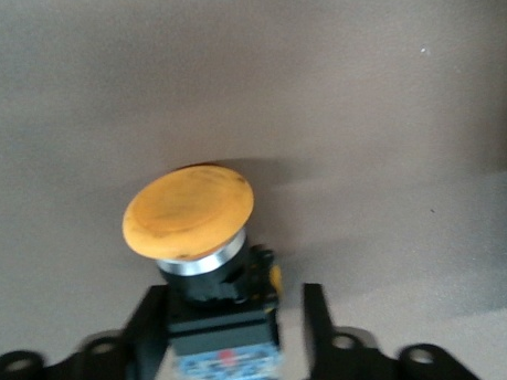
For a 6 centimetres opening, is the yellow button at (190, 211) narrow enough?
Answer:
Yes.
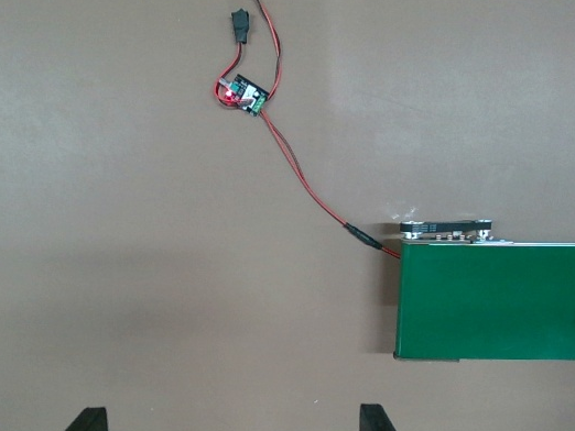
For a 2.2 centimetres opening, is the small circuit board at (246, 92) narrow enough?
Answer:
No.
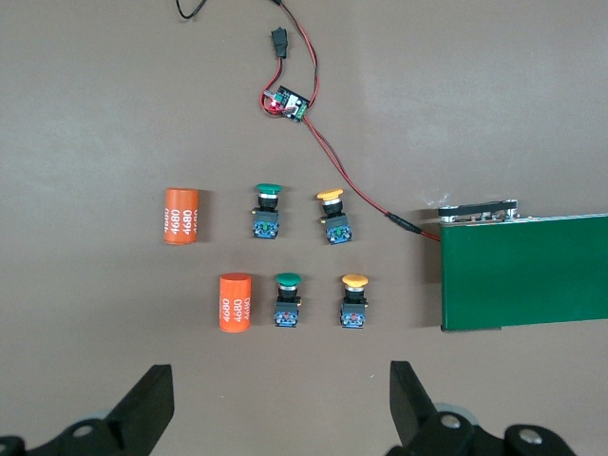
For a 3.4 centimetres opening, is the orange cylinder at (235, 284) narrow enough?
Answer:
No.
